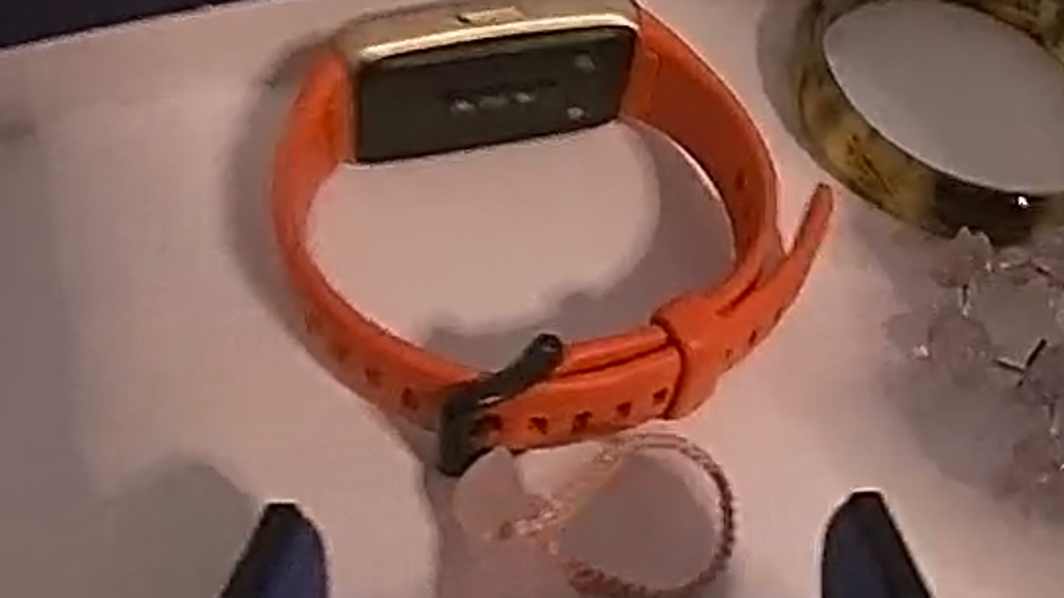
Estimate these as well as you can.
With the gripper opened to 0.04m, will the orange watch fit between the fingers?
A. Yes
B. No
B. No
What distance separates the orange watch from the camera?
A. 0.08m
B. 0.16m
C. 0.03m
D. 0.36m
B. 0.16m
